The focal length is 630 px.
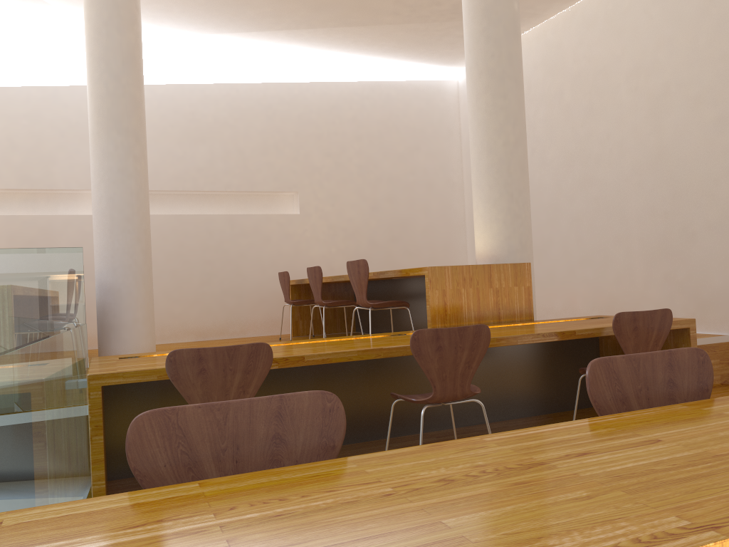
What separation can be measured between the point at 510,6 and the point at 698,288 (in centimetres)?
264

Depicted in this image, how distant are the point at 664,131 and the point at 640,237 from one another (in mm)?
915

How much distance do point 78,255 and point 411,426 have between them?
204 cm

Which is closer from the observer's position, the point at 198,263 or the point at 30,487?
the point at 30,487

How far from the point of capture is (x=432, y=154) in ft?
26.4

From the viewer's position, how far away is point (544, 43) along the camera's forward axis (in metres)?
6.62

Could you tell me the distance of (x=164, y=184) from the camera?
679 cm

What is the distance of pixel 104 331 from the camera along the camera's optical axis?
15.8 feet

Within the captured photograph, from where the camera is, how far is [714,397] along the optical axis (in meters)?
4.34

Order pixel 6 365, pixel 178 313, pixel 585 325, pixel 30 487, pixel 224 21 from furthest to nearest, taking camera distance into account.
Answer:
pixel 178 313, pixel 224 21, pixel 585 325, pixel 30 487, pixel 6 365

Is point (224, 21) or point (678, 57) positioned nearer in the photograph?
point (678, 57)

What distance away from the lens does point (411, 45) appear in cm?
717

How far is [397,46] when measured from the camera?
7200mm

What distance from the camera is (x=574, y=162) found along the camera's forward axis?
627 cm

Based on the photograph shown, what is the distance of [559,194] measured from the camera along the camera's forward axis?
6488 mm

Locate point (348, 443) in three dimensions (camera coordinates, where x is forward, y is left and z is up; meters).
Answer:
(3.55, 0.09, -0.95)

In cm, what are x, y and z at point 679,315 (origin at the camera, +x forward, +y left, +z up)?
(519, -259, -35)

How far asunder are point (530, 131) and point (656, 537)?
6648 mm

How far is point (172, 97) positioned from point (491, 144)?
12.7 feet

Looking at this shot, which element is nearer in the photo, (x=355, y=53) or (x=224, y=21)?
(x=224, y=21)

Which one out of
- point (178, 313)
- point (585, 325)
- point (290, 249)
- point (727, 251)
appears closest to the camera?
point (585, 325)

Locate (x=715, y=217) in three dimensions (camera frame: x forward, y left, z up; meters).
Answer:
(4.85, -2.69, 0.43)

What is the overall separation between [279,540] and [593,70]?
6.15 meters
